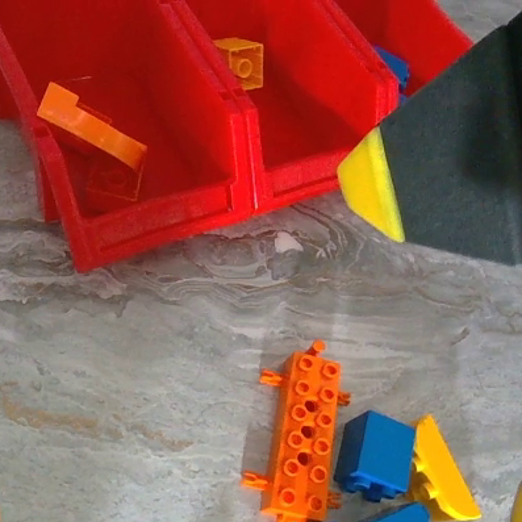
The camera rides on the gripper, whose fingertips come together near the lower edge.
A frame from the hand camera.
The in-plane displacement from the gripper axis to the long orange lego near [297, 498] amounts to 3 cm right and 14 cm down.
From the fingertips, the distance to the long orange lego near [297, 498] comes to 20 cm.
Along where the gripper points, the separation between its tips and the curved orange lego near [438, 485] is 16 cm.
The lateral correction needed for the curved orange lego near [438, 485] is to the right.
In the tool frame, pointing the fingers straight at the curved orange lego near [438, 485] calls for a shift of 11 cm right and 14 cm down.
